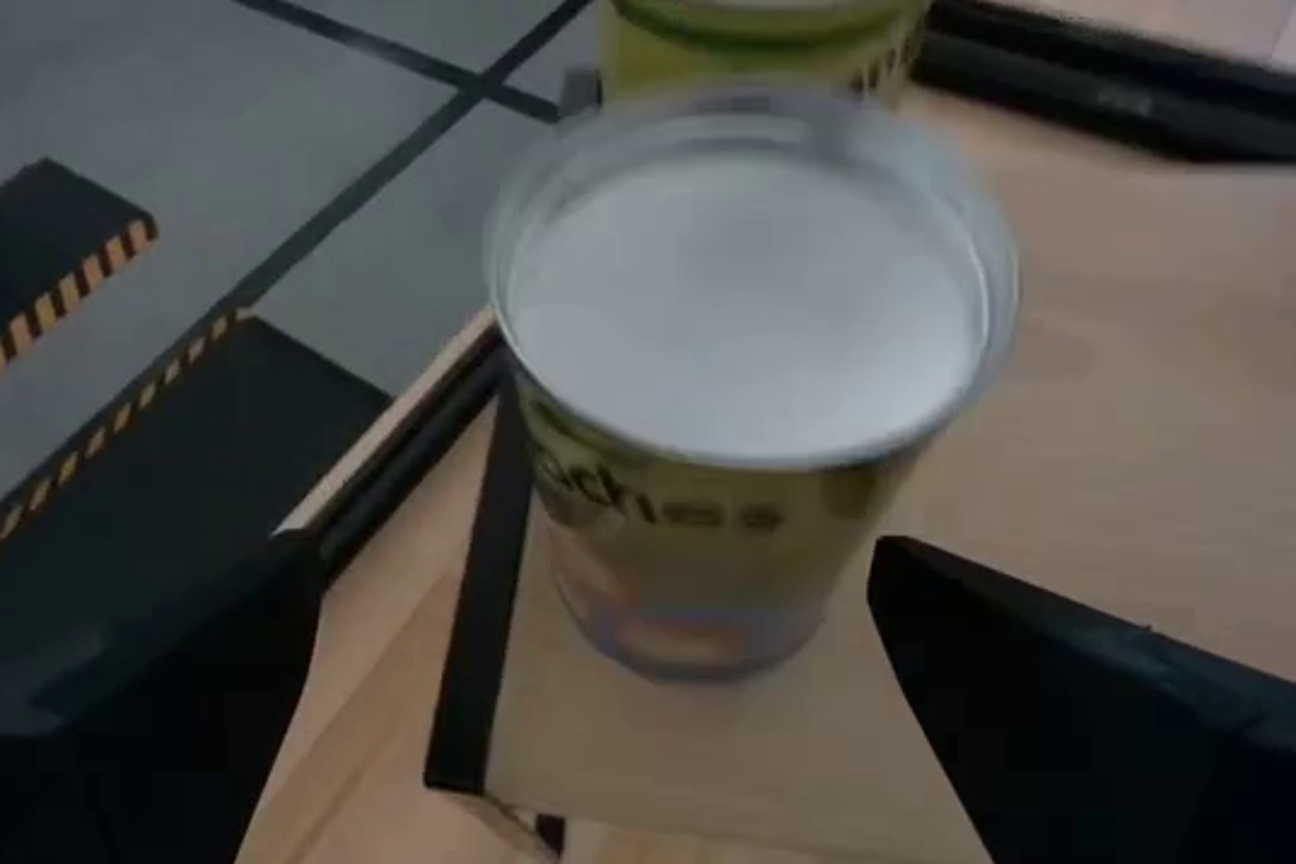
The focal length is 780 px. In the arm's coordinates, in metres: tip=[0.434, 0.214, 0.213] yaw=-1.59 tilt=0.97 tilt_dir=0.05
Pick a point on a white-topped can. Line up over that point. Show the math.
White-topped can: pixel (746, 384)
Spot straight below the gripper: (625, 720)
Error right in the image ≈ 0.017 m
Error up in the image ≈ 0.009 m
Image right, in the arm's axes = (cos(yaw), sin(yaw)) = (cos(-1.59), sin(-1.59)) = (-0.019, -1.000)
Image up, in the arm's axes = (-sin(yaw), cos(yaw)) = (1.000, -0.019)
Move = error right × image right + error up × image up = 0.017 × (-0.019, -1.000) + 0.009 × (1.000, -0.019) = (0.009, -0.017) m
Goal = tip + move = (0.434, 0.214) + (0.009, -0.017) = (0.443, 0.197) m
Length of the move = √(0.009² + (-0.017)²) = 0.019 m
Lined up already (within 0.02 m)? 0.019 < 0.02, so yes
